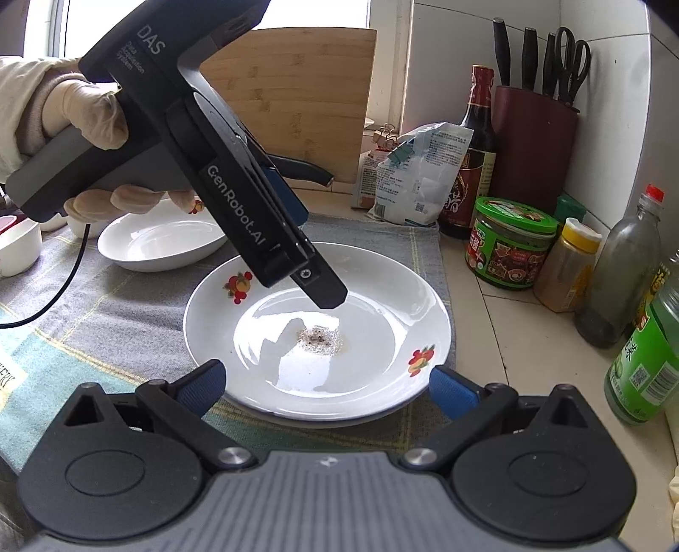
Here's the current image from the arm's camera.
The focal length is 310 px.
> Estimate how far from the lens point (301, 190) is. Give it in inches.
21.1in
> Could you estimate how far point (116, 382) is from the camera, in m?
0.189m
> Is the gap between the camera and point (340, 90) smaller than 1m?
yep
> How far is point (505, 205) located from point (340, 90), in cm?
27.7cm
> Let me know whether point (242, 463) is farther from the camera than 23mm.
yep
